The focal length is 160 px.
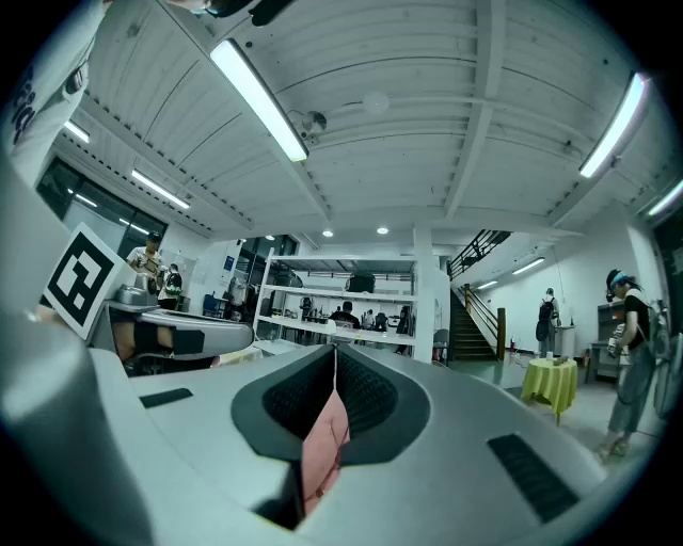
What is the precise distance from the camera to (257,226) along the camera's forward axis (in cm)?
313.2

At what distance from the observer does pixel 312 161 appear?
1.660 metres

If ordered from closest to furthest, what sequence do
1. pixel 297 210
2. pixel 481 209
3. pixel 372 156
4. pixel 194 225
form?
1. pixel 372 156
2. pixel 481 209
3. pixel 297 210
4. pixel 194 225

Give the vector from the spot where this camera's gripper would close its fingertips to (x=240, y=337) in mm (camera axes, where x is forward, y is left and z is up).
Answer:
(31, 91, -16)

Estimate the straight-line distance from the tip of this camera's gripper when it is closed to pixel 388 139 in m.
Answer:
1.817

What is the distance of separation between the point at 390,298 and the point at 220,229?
4282 millimetres

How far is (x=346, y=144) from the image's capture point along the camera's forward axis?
1406mm

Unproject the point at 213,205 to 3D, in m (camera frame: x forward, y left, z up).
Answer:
(2.294, 2.211, 1.095)

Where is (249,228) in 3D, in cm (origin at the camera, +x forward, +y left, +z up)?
(311.7, 193.6, 83.0)

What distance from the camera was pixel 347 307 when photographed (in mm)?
2679

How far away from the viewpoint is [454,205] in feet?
5.645

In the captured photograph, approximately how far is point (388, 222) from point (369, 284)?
1.120 meters

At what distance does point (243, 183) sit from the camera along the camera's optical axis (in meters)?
2.020

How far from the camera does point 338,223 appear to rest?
2.558 metres

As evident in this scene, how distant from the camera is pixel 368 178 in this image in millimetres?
1836

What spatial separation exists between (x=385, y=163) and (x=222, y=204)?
2.784 metres

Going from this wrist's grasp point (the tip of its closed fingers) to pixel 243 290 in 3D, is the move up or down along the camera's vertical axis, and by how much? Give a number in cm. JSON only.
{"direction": "down", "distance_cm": 68.5}

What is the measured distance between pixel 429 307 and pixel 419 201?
4.776ft

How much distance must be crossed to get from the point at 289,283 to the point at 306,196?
1156mm

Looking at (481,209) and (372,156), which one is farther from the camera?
(481,209)

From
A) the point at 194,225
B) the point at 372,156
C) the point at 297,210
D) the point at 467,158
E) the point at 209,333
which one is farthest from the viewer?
the point at 194,225

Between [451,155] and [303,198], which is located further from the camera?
[303,198]

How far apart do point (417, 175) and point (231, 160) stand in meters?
2.312

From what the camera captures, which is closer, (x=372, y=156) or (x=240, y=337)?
(x=240, y=337)

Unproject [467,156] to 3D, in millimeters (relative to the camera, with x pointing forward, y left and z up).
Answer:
(1088, -1201, 1048)

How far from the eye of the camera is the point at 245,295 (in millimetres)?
4814

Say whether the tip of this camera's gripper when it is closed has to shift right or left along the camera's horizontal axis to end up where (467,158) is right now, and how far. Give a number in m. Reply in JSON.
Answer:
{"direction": "right", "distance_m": 1.214}
